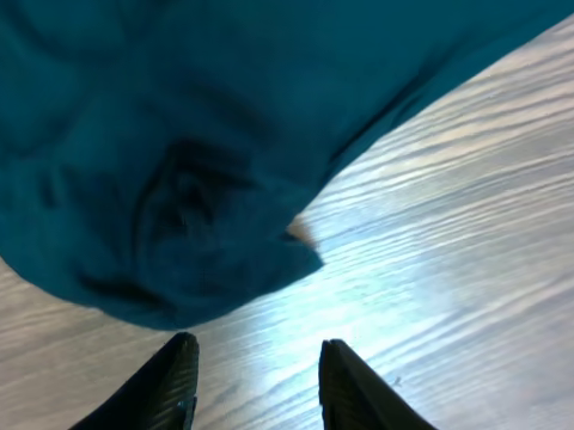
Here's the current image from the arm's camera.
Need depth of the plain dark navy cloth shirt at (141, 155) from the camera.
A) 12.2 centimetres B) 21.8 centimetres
B)

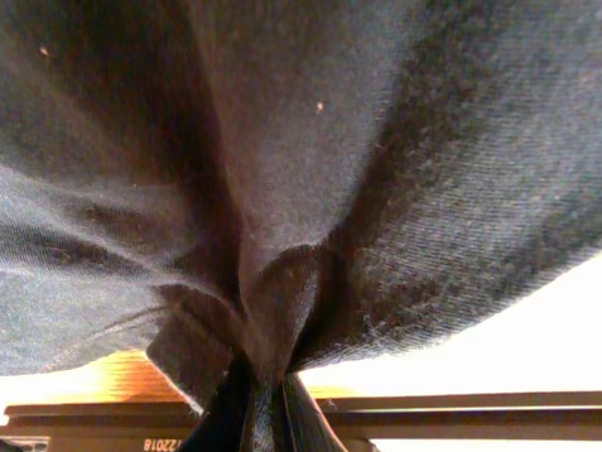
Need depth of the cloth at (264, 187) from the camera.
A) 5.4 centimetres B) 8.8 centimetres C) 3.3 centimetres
B)

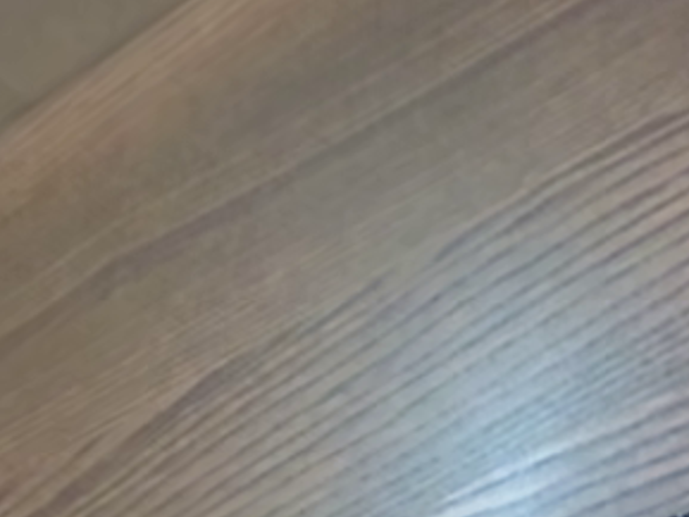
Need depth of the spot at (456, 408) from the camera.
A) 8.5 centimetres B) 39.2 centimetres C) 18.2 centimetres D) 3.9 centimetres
B)

